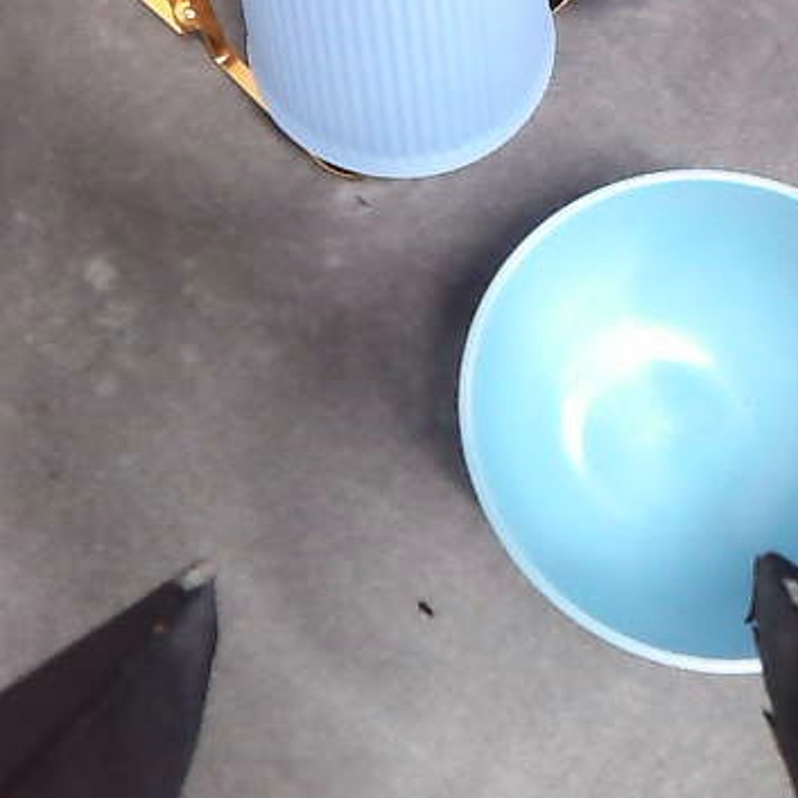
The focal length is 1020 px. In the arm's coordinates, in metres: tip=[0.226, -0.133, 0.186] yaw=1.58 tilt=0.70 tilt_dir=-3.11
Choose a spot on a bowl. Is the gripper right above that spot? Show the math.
Bowl: pixel (722, 414)
Going straight down, the gripper lands at: (506, 663)
Gap right in the picture ~ 0.064 m
Gap up in the picture ~ 0.068 m
Picture right, in the arm's axes = (cos(yaw), sin(yaw)) = (cos(1.58), sin(1.58)) = (-0.009, 1.000)
Picture up, in the arm's axes = (-sin(yaw), cos(yaw)) = (-1.000, -0.009)
Move = gap right * picture right + gap up * picture up = 0.064 * (-0.009, 1.000) + 0.068 * (-1.000, -0.009) = (-0.069, 0.063) m
New position = tip + move = (0.226, -0.133) + (-0.069, 0.063) = (0.157, -0.070) m
Length of the move = sqrt((-0.069)**2 + 0.063**2) = 0.093 m
Lined up (within 0.02 m)? 0.093 >= 0.02, so no
